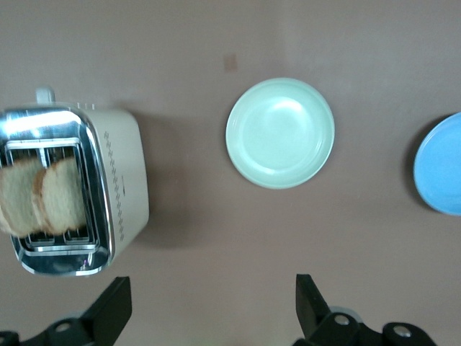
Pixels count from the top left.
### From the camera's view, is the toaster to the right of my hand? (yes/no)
no

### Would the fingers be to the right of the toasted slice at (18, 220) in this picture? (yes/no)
yes

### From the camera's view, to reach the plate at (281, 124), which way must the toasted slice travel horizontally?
right

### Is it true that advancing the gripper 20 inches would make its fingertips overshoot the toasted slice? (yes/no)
yes

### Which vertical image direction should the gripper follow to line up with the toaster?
up

